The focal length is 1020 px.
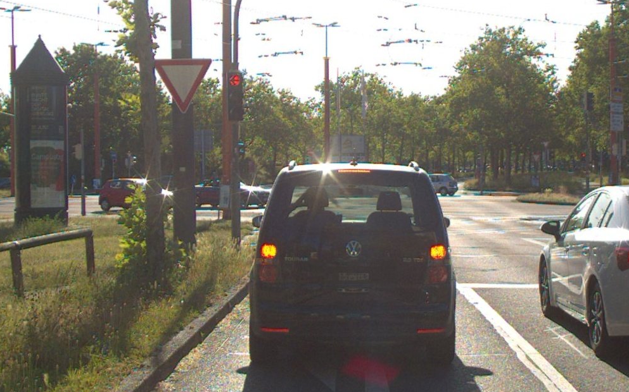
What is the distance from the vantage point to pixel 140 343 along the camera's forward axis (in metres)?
8.40

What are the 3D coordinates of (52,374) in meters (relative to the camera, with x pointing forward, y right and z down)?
(6.94, -1.74, 1.14)

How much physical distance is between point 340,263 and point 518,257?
12569mm

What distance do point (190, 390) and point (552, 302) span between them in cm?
542

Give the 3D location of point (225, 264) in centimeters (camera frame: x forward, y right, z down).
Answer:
(1416, -123, 90)

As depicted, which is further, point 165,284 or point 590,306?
point 165,284

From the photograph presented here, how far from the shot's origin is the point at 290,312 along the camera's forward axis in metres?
7.98

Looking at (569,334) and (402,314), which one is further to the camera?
(569,334)

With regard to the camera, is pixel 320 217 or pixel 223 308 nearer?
pixel 320 217

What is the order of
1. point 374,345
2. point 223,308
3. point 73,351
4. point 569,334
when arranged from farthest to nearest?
point 223,308 → point 569,334 → point 374,345 → point 73,351

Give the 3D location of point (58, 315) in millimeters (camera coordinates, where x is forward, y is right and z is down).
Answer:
(8617, -2121, 944)

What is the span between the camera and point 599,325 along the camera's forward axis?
9.02 meters

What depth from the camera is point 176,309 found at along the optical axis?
1039 centimetres

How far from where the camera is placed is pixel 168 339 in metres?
8.89

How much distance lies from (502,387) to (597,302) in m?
2.29

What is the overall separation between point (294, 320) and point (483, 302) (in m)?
5.14

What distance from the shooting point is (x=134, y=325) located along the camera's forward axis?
30.1 ft

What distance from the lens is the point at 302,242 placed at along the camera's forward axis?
8.08m

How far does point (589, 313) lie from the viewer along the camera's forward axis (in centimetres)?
957

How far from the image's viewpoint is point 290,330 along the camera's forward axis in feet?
26.2

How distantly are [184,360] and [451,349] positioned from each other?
2.20 meters

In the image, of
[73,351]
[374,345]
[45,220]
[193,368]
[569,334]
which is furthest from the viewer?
[45,220]

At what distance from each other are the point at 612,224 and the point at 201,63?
727 cm
